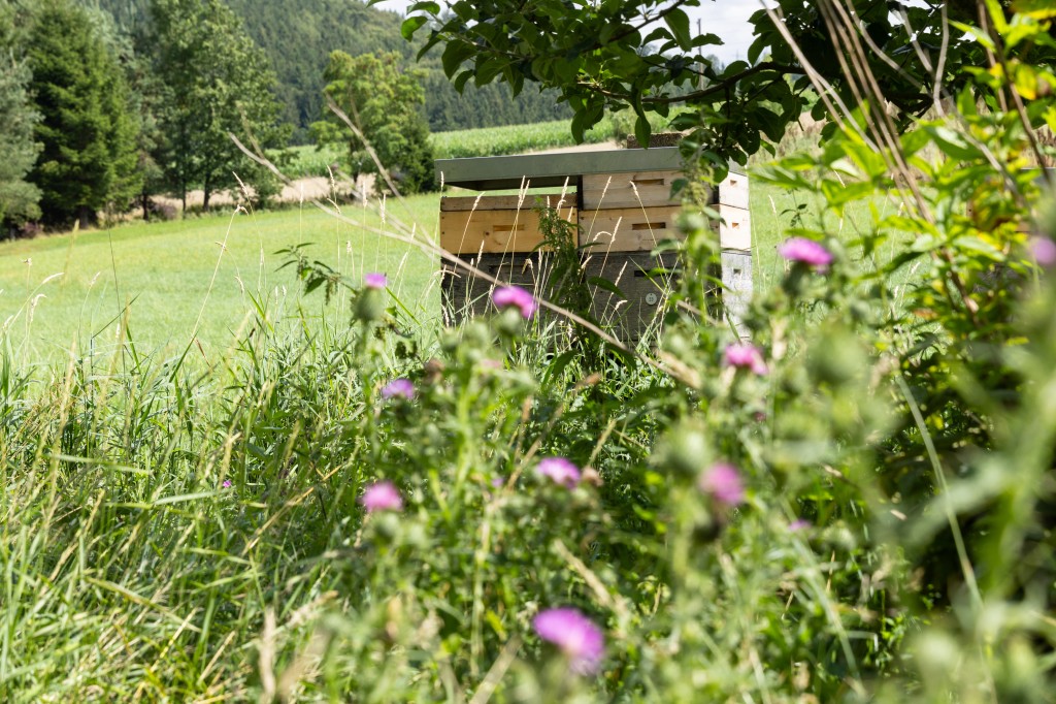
Estimate, in the real 3D scene, the distance from the stacked hive box at pixel (604, 230) to the weathered wooden plank at pixel (553, 166). Answer in a sentence.

Going straight from the stacked hive box at pixel (604, 230) to the weathered wooden plank at pixel (553, 166) covers 0.34 meters.

depth of the spot at (620, 245) relative to the spot at (873, 4), how much more
Answer in a sentence.

Relative to the camera, the spot at (620, 245) is deeper than the spot at (873, 4) by 1.49 meters.

What's the distance between the spot at (773, 119) and the spot at (715, 490)? Answer in a sentence.

The distance from the spot at (773, 119) to the spot at (715, 490) is 1.45 meters.

Is the stacked hive box at pixel (604, 230) less than 2 meters from the camera? Yes or no?

no

Judging from the image, how far is the spot at (873, 4) from the spot at (620, 245)? Answer in a sentence.

From the spot at (873, 4) to the spot at (620, 245) it is 1.65 meters.

